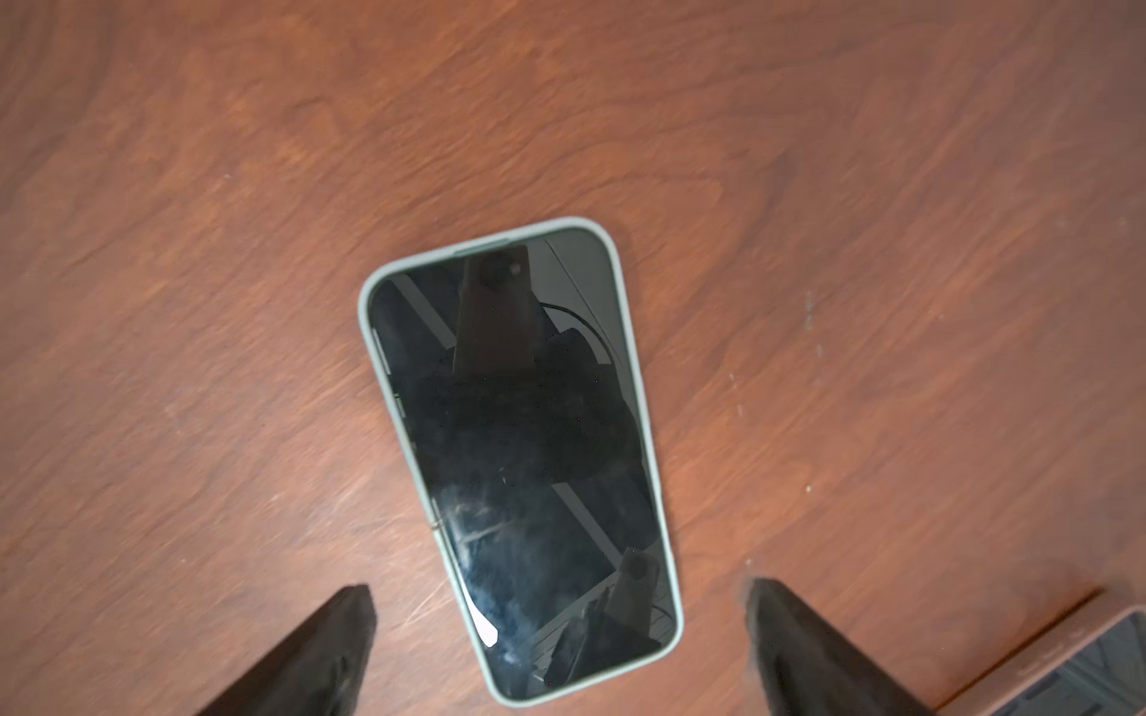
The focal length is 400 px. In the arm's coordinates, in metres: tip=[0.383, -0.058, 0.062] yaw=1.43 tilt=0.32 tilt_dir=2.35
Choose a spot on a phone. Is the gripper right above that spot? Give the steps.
Phone: pixel (521, 458)
Going straight down, the gripper lands at: (540, 501)
Gap right in the picture: about -0.006 m
Gap up in the picture: about 0.014 m
Picture right, in the arm's axes = (cos(yaw), sin(yaw)) = (cos(1.43), sin(1.43)) = (0.140, 0.990)
Picture up, in the arm's axes = (-sin(yaw), cos(yaw)) = (-0.990, 0.140)
Move = gap right * picture right + gap up * picture up = -0.006 * (0.140, 0.990) + 0.014 * (-0.990, 0.140) = (-0.015, -0.004) m
Target = tip + move = (0.383, -0.058) + (-0.015, -0.004) = (0.368, -0.062) m
Length of the move = sqrt((-0.015)^2 + (-0.004)^2) = 0.016 m
Lined up (within 0.02 m)? 0.016 < 0.02, so yes
